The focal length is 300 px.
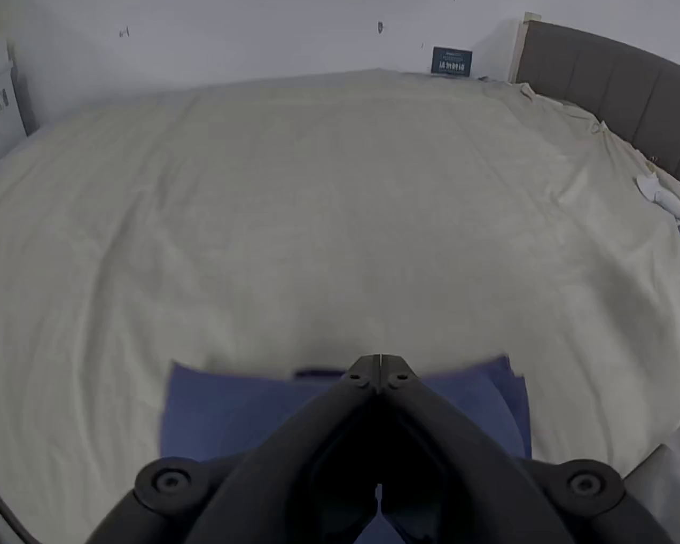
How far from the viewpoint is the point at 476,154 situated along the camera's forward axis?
0.454m

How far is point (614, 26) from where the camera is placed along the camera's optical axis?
0.719 m

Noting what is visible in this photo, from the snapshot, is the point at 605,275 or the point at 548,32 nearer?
the point at 605,275

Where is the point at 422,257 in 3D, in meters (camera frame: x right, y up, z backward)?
(0.085, 0.014, -0.303)

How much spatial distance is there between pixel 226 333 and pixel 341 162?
30.0 cm

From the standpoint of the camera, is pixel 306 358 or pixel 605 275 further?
pixel 605 275

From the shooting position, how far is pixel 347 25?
836 mm

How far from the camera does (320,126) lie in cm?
52.8

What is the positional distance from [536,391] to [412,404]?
193 mm

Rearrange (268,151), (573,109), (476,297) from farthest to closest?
1. (573,109)
2. (268,151)
3. (476,297)

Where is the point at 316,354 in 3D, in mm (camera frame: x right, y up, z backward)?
(-19, -65, -236)

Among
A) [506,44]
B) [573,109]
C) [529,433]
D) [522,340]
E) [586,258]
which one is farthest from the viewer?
[506,44]

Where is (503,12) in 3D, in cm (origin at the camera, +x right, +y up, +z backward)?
(63.9, 103.5, -77.7)

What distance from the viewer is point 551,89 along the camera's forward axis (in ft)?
2.398

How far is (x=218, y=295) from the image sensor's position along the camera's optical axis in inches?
10.68

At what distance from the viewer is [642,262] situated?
27.8cm

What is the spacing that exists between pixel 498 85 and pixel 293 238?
1.022 m

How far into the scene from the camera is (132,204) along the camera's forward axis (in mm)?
359

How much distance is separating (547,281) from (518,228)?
3.44 inches

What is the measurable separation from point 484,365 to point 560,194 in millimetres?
340

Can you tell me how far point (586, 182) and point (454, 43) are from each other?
89.4 cm

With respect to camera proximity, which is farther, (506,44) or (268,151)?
(506,44)

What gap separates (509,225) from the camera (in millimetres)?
334
